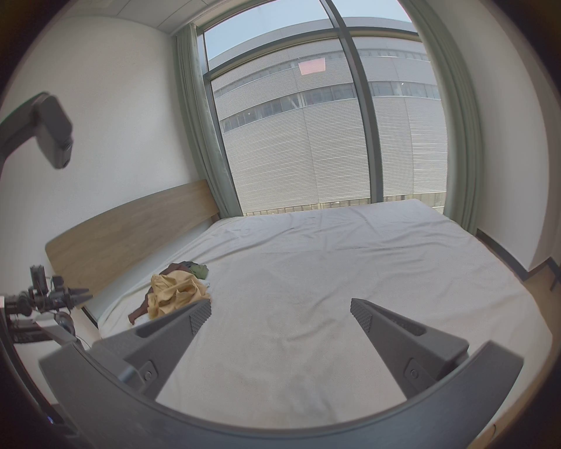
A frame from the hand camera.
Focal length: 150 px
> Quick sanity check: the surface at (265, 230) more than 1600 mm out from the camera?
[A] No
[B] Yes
A
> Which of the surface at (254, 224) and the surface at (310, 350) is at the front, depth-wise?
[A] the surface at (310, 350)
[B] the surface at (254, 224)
A
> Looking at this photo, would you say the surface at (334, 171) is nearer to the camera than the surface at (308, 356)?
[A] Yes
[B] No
B
